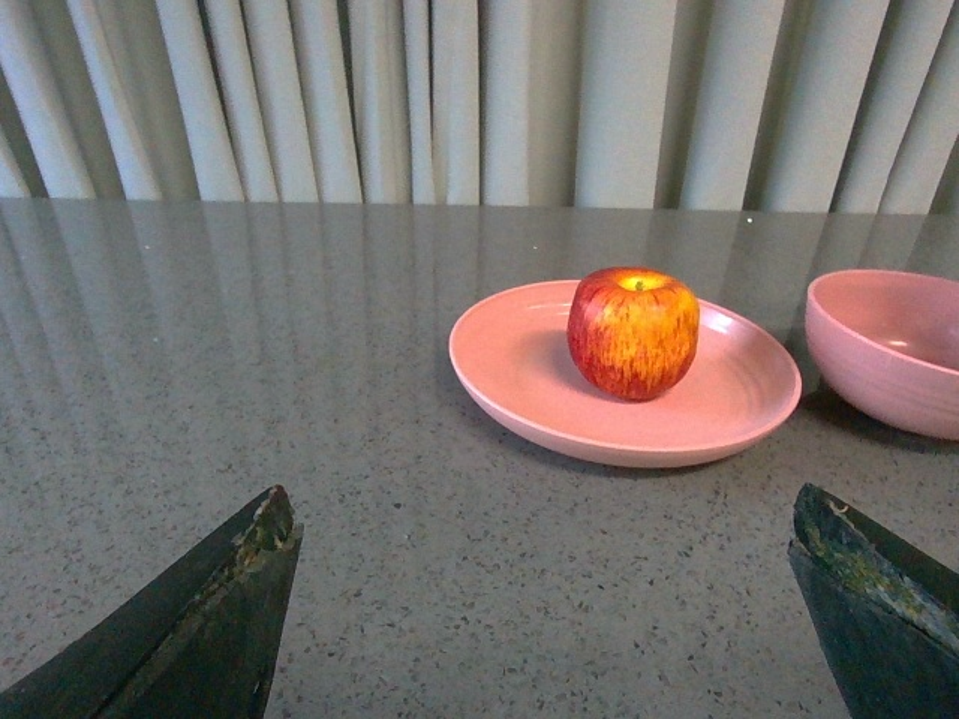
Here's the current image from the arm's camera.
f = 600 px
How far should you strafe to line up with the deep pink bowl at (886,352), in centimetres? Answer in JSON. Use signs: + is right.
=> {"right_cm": 17.9}
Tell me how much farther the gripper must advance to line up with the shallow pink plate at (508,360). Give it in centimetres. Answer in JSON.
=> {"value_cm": 24.6}
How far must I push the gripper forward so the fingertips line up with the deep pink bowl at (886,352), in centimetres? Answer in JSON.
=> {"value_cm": 16.2}
